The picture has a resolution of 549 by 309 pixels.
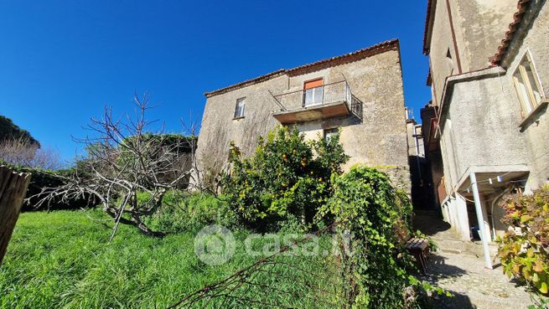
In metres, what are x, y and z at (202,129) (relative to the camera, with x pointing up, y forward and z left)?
(1.60, 15.29, 4.59)

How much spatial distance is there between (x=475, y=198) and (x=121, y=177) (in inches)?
349

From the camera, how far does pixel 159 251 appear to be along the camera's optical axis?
16.1ft

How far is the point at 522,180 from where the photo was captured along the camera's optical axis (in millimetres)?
5141

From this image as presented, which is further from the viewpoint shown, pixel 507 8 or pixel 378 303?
pixel 507 8

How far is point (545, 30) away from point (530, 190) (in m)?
3.00

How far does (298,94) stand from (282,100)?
0.92 m

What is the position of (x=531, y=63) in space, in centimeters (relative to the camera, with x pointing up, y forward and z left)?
(171, 450, -482)

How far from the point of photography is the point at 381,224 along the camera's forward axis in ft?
10.0

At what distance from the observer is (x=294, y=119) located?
11328 mm

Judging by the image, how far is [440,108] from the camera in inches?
296

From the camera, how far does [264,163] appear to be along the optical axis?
7.76m

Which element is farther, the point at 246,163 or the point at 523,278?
the point at 246,163

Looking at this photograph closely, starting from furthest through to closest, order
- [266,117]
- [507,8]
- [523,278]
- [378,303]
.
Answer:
1. [266,117]
2. [507,8]
3. [523,278]
4. [378,303]

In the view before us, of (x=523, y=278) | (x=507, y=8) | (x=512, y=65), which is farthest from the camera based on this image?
(x=507, y=8)

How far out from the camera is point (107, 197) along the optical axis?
18.8 feet

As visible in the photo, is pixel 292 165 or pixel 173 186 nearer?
pixel 173 186

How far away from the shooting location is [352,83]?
1056 cm

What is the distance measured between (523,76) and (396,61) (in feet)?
17.6

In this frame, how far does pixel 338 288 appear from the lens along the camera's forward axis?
2.81 m

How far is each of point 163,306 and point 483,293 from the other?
4.70m

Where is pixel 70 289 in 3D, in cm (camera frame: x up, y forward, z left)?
(-180, 321, 272)

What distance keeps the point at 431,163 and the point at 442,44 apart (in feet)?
22.1
